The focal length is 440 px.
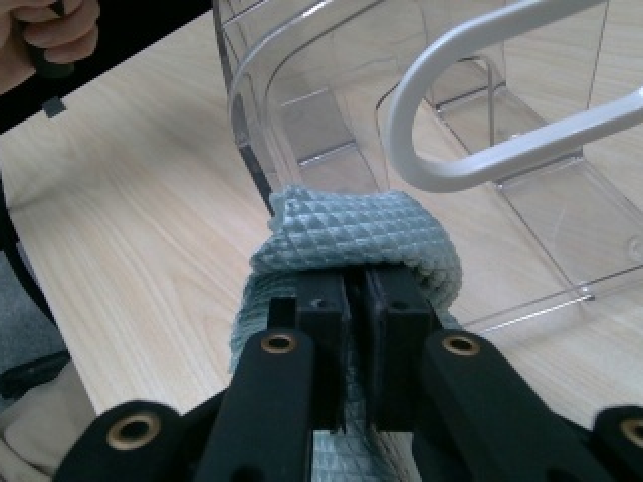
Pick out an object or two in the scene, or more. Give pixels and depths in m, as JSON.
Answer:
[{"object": "folded waffle-textured cloth", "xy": [358, 235], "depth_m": 0.091}, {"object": "organizer", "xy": [517, 189], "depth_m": 0.233}]

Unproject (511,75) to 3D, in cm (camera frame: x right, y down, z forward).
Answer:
(12.7, -11.2, 29.9)

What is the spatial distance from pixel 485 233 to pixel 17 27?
292mm

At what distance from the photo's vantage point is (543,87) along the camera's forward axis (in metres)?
0.284

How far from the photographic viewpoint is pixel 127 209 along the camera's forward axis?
12.02 inches

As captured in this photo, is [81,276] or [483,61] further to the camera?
[483,61]

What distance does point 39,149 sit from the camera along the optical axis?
0.406m

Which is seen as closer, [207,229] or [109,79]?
[207,229]

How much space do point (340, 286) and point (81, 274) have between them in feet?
0.804

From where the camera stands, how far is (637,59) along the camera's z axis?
27.9 centimetres

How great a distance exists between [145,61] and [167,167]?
231 millimetres

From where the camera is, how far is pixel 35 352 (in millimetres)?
1138

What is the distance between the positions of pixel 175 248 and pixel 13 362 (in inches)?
47.01

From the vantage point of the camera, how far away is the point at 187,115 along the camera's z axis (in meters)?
0.376

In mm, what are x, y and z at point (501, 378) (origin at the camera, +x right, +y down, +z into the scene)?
(25, 19, 62)

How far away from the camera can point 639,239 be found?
19.8 centimetres

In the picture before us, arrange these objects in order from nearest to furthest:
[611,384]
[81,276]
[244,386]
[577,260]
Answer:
1. [244,386]
2. [611,384]
3. [577,260]
4. [81,276]

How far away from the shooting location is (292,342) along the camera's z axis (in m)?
0.070
